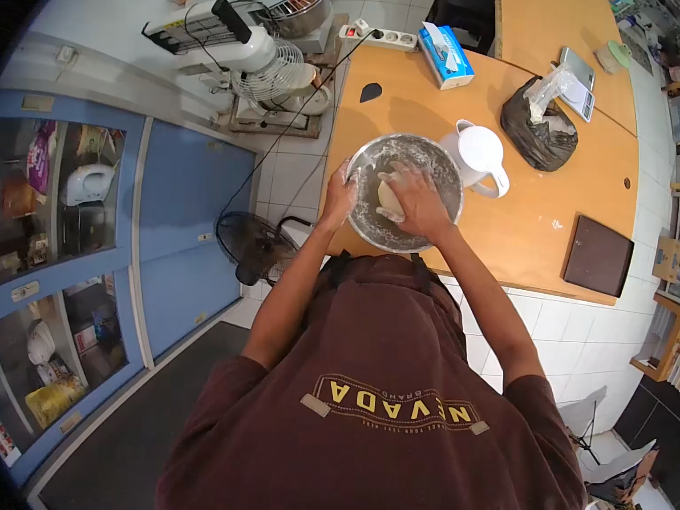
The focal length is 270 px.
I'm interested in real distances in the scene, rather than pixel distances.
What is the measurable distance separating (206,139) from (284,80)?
40.4cm

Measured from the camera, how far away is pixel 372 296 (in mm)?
400

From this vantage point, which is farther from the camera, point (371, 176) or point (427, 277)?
point (371, 176)

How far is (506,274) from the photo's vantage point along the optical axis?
72.4 cm

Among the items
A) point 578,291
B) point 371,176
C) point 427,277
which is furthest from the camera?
point 578,291

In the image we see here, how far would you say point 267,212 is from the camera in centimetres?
153.1

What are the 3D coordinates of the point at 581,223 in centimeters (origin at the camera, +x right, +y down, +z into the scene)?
(79.8, -12.1, 64.7)

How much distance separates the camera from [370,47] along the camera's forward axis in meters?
0.658

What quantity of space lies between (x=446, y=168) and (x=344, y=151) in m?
0.330

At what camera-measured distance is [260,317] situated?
41.7cm

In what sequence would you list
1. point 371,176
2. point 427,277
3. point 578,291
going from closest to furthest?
1. point 427,277
2. point 371,176
3. point 578,291

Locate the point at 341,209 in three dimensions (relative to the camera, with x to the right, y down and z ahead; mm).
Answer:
(2, -82, 490)

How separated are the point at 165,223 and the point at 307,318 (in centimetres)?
66.3

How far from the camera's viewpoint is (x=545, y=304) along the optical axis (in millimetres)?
1367

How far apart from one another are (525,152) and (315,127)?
3.424 ft

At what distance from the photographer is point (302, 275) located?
0.451 m

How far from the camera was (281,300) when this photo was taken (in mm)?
428

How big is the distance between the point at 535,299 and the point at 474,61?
4.904 feet

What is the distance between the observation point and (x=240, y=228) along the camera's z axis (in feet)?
4.326

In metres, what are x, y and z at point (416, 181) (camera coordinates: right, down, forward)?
(0.143, -0.143, 0.498)

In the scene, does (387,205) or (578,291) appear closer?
(387,205)

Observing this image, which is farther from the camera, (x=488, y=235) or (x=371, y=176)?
(x=488, y=235)

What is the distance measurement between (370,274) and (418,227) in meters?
0.127
